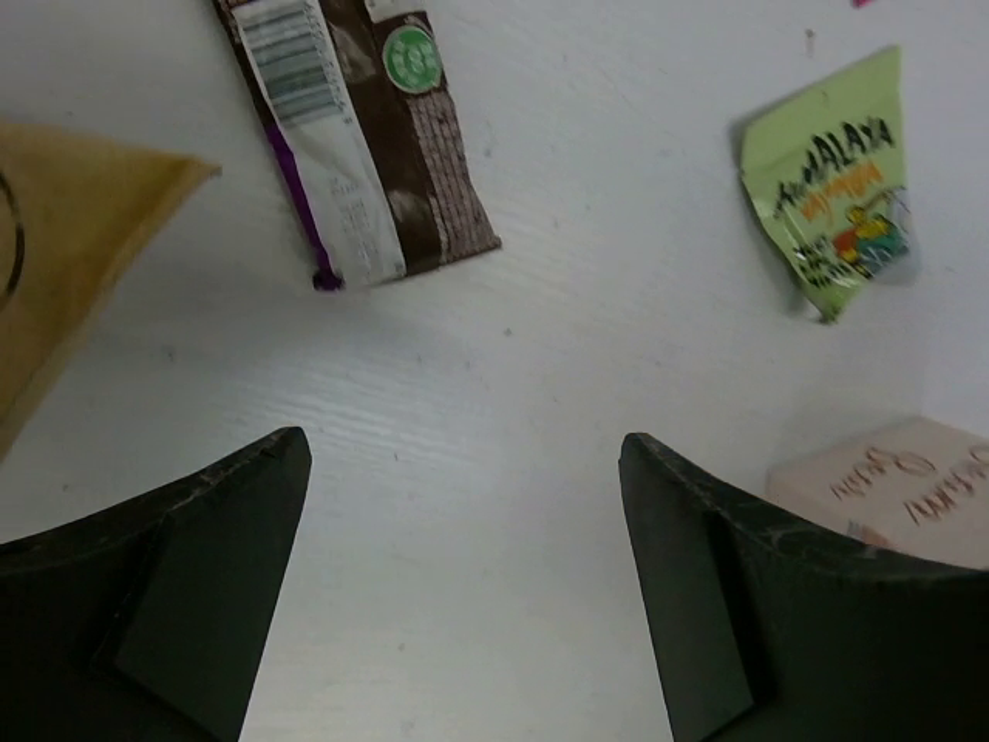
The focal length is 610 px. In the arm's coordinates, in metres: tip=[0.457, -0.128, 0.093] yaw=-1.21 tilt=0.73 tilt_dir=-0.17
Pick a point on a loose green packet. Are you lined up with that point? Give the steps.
Loose green packet: pixel (836, 201)
Going straight down, the gripper lands at: (386, 374)
Error right in the image ~ 0.194 m
Error up in the image ~ 0.059 m
Image right, in the arm's axes = (cos(yaw), sin(yaw)) = (cos(-1.21), sin(-1.21)) = (0.353, -0.936)
Image up, in the arm's axes = (-sin(yaw), cos(yaw)) = (0.936, 0.353)
Move = error right * image right + error up * image up = 0.194 * (0.353, -0.936) + 0.059 * (0.936, 0.353) = (0.124, -0.161) m
Goal = tip + move = (0.457, -0.128) + (0.124, -0.161) = (0.581, -0.289) m
Distance to move = sqrt(0.124**2 + (-0.161)**2) = 0.203 m
Lined up (within 0.02 m)? 0.203 >= 0.02, so no
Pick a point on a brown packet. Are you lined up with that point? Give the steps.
Brown packet: pixel (363, 139)
Going straight down, the gripper lands at: (386, 374)
Error right in the image ~ -0.008 m
Error up in the image ~ 0.075 m
Image right, in the arm's axes = (cos(yaw), sin(yaw)) = (cos(-1.21), sin(-1.21)) = (0.353, -0.936)
Image up, in the arm's axes = (-sin(yaw), cos(yaw)) = (0.936, 0.353)
Move = error right * image right + error up * image up = -0.008 * (0.353, -0.936) + 0.075 * (0.936, 0.353) = (0.067, 0.034) m
Goal = tip + move = (0.457, -0.128) + (0.067, 0.034) = (0.524, -0.094) m
Distance to move = sqrt(0.067**2 + 0.034**2) = 0.075 m
Lined up (within 0.02 m)? 0.075 >= 0.02, so no
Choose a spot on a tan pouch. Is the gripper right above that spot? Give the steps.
Tan pouch: pixel (62, 232)
Going straight down, the gripper lands at: (386, 374)
Error right in the image ~ -0.073 m
Error up in the image ~ 0.053 m
Image right, in the arm's axes = (cos(yaw), sin(yaw)) = (cos(-1.21), sin(-1.21)) = (0.353, -0.936)
Image up, in the arm's axes = (-sin(yaw), cos(yaw)) = (0.936, 0.353)
Move = error right * image right + error up * image up = -0.073 * (0.353, -0.936) + 0.053 * (0.936, 0.353) = (0.024, 0.087) m
Goal = tip + move = (0.457, -0.128) + (0.024, 0.087) = (0.481, -0.041) m
Distance to move = sqrt(0.024**2 + 0.087**2) = 0.090 m
Lined up (within 0.02 m)? 0.090 >= 0.02, so no
